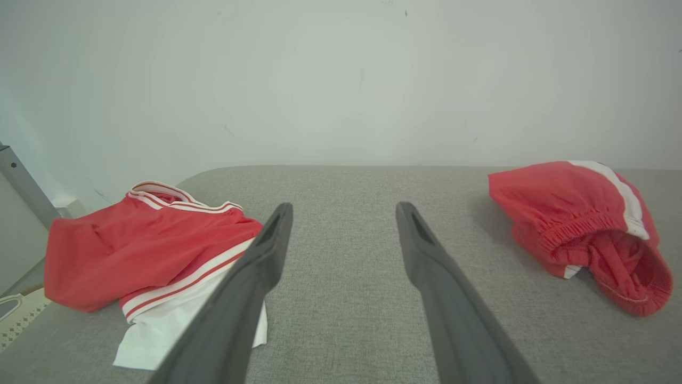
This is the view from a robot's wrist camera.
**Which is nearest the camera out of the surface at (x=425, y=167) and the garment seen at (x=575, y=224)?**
garment seen at (x=575, y=224)

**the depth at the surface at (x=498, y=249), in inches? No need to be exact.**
11

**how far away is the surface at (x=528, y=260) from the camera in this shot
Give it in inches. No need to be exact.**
11

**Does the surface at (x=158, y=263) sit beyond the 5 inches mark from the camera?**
Yep.

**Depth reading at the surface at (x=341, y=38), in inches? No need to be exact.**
20

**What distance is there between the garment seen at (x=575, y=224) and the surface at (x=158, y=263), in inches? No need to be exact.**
15

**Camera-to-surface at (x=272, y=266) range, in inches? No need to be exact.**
3

